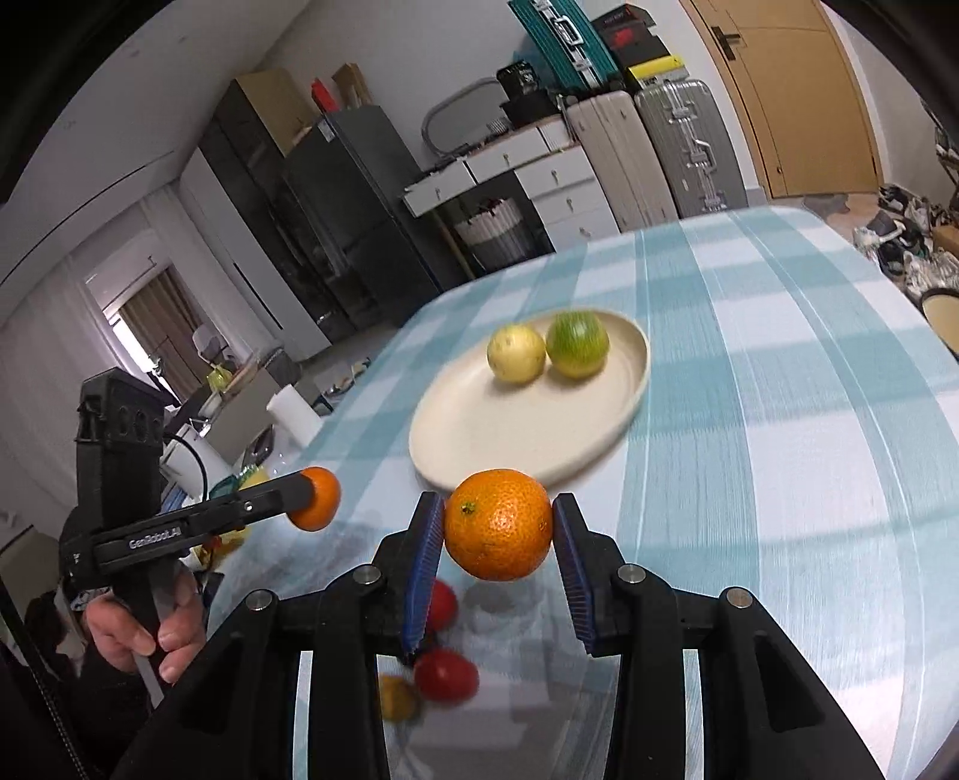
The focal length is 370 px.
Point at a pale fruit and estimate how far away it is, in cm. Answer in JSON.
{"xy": [517, 350], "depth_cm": 28.2}
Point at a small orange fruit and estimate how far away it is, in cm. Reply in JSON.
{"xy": [497, 521], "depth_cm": 10.9}
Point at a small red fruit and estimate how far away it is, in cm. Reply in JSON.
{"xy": [444, 675], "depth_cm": 13.0}
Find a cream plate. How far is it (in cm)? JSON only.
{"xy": [544, 429], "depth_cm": 25.9}
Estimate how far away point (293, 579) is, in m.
0.269
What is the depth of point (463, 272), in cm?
212.6
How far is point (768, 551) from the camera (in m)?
0.125
